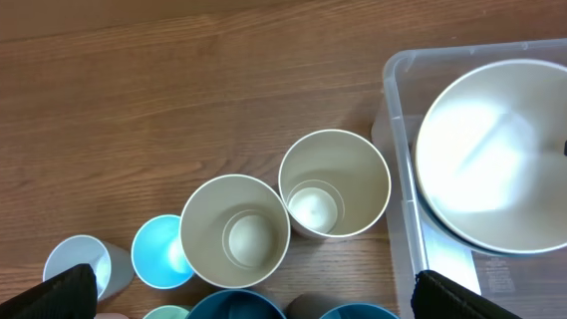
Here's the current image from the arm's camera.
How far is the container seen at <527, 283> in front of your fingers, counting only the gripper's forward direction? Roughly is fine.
21 cm
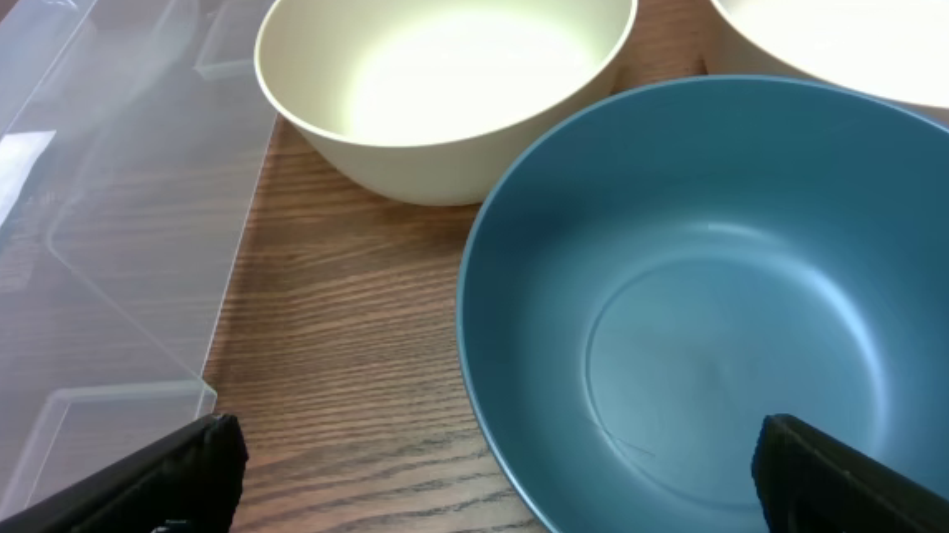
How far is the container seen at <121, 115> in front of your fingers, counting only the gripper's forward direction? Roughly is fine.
10 cm
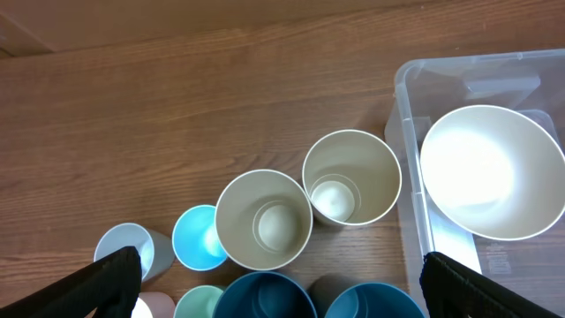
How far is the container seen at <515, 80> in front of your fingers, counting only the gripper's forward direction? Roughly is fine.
28 cm
